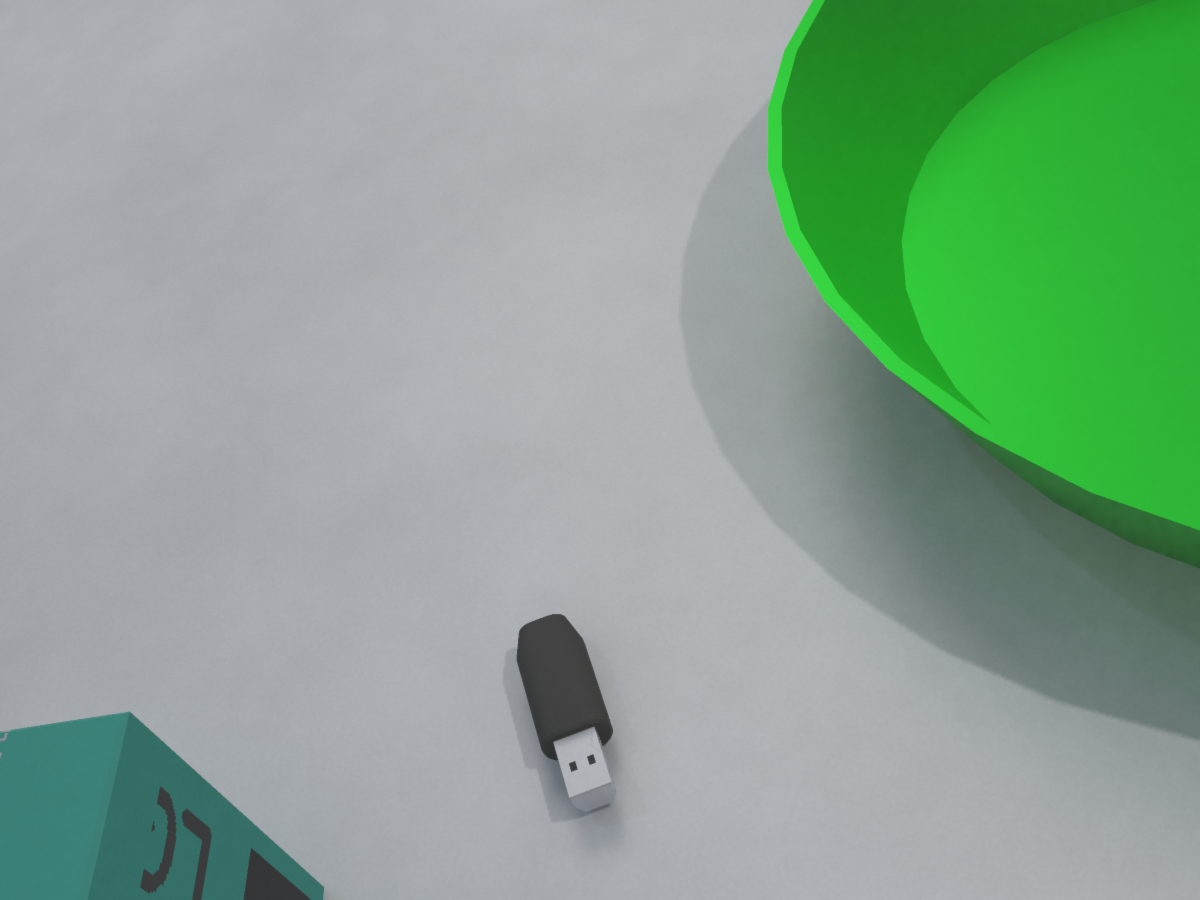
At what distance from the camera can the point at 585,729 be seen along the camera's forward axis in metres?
0.229

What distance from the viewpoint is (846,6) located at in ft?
0.977

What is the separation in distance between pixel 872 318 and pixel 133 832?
0.521ft

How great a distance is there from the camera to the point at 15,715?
272 millimetres

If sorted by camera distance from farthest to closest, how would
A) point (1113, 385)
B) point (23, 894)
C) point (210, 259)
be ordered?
point (210, 259)
point (1113, 385)
point (23, 894)

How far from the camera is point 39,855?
16.4 centimetres

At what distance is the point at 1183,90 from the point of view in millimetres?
307

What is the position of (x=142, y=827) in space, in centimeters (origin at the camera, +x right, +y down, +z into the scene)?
(-6.4, 5.3, 17.4)

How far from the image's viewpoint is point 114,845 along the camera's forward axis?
16.7cm

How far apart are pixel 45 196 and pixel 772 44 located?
235 mm

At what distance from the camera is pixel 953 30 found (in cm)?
31.8

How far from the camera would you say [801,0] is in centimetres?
37.5

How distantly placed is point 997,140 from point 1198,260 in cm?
6.1

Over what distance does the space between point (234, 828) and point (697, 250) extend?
0.595ft

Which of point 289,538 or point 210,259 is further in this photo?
point 210,259

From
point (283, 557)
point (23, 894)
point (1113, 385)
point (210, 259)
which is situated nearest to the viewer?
point (23, 894)

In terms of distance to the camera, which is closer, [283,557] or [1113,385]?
[1113,385]

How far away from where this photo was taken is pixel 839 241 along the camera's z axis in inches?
10.39

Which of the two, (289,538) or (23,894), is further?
(289,538)

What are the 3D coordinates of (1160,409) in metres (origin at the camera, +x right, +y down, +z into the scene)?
(0.113, -0.008, 0.250)

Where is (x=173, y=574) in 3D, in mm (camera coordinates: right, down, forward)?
(-99, 29, 288)

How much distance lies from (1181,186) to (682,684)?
16.6cm

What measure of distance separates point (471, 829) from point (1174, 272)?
0.189m
